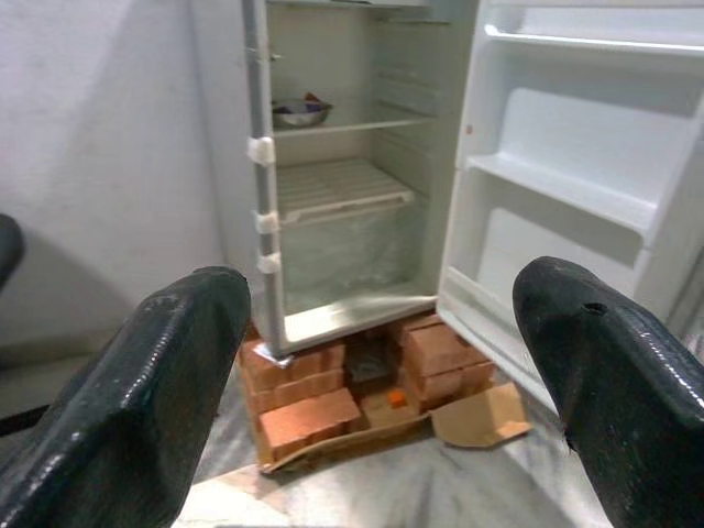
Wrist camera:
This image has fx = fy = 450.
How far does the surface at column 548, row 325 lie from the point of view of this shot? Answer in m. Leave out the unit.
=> 0.086
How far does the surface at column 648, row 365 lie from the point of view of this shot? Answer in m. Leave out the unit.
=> 0.062
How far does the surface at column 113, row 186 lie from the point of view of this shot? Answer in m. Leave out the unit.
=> 1.008
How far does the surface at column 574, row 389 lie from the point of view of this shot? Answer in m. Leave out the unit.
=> 0.079
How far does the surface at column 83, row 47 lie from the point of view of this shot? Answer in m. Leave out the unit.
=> 0.881
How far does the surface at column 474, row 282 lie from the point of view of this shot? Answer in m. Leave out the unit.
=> 0.871
